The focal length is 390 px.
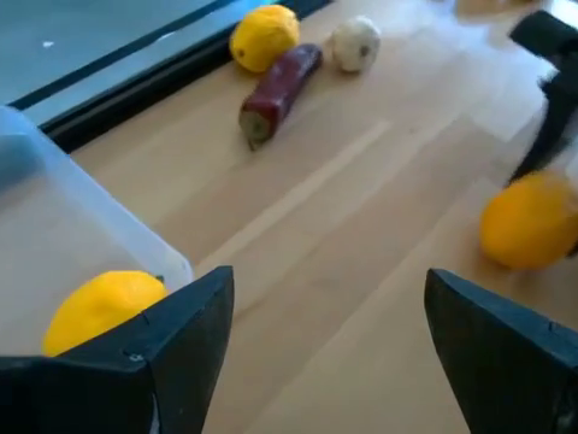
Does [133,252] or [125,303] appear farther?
[133,252]

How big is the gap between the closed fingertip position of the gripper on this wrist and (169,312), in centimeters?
4.6

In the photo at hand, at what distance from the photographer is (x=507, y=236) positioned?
24.6 centimetres

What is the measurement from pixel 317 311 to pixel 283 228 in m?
0.064

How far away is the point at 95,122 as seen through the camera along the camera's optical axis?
0.307 metres

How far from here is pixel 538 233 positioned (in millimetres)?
237

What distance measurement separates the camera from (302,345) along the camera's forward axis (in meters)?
0.233

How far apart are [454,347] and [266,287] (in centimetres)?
17.7

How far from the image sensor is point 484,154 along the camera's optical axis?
1.073ft

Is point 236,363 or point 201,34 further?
point 201,34

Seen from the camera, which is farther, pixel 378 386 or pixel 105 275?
pixel 378 386

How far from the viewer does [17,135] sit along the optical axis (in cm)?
26.2

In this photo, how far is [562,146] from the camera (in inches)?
10.16

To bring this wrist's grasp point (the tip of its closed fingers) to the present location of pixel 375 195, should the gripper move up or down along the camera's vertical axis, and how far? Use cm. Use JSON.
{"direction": "up", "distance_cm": 3.6}

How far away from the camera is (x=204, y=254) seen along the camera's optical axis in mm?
261

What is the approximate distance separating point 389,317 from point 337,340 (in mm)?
37

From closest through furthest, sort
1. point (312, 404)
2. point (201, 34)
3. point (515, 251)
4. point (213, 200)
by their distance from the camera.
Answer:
point (312, 404) → point (515, 251) → point (213, 200) → point (201, 34)

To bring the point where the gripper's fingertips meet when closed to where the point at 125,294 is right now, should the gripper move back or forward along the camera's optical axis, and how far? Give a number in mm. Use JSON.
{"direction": "forward", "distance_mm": 84}

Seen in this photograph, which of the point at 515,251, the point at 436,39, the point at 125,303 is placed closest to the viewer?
the point at 125,303

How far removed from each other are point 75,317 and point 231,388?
91mm

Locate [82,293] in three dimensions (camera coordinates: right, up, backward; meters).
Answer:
(-0.105, -0.039, -0.196)

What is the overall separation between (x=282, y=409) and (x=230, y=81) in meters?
0.274

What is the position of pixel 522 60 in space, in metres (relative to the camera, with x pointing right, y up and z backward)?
(0.240, 0.160, -0.401)

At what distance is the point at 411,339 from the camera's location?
23.9 centimetres

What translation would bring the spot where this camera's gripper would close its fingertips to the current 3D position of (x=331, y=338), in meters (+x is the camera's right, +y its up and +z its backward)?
(0.017, -0.054, -0.127)

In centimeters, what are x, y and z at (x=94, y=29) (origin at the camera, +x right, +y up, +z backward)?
(-90.7, 87.3, -180.3)

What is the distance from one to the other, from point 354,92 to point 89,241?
0.255m
